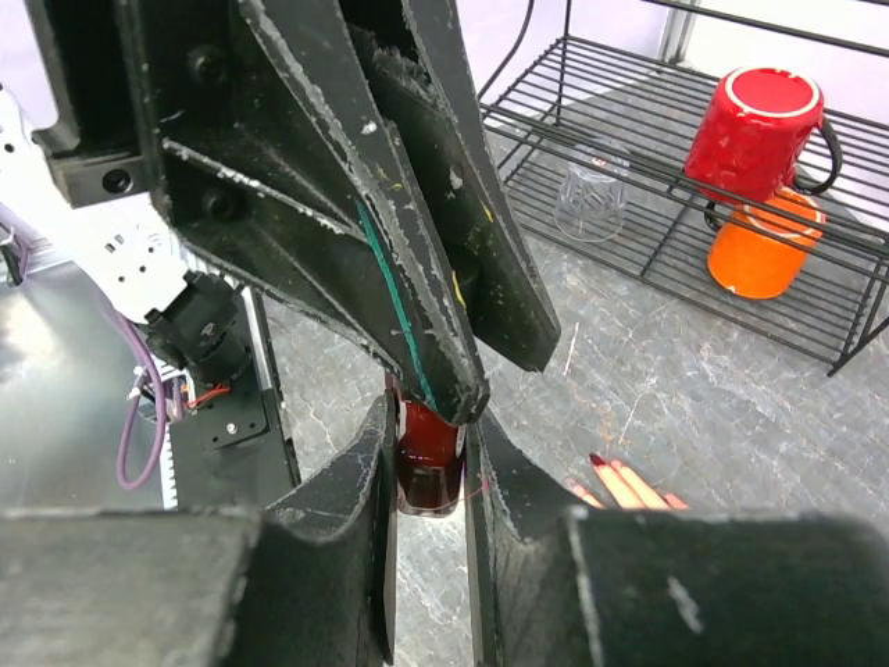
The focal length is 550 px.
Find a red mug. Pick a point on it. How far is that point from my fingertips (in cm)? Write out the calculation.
Where the fingertips would meet: at (434, 410), depth ≈ 14.9 cm
Red mug: at (760, 118), depth ≈ 42.6 cm
Forward = object depth - fingertip depth = 42.6 - 14.9 = 27.7 cm
Right of the fingertips ≈ 25.5 cm
Down from the fingertips ≈ -19.2 cm
Distance = sqrt(forward^2 + right^2 + down^2) = sqrt(27.7^2 + 25.5^2 + (-19.2)^2) = 42.3 cm
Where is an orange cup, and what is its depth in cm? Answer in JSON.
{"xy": [748, 263], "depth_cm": 55.5}
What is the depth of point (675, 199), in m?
0.513
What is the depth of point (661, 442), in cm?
52.5
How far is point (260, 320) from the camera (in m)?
0.641
